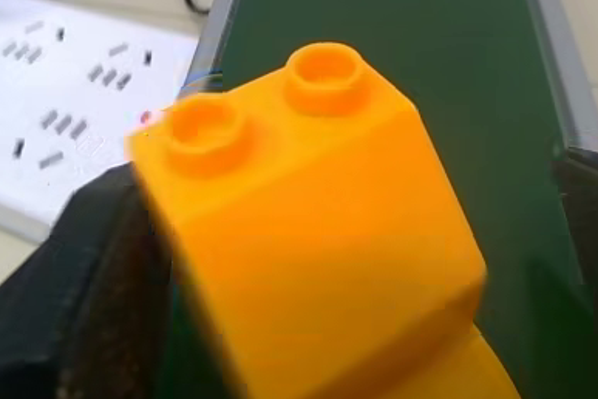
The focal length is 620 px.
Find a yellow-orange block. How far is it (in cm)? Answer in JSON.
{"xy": [299, 187], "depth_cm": 7.6}
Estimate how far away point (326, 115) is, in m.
0.082
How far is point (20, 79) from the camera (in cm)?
24.9
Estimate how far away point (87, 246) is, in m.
0.073
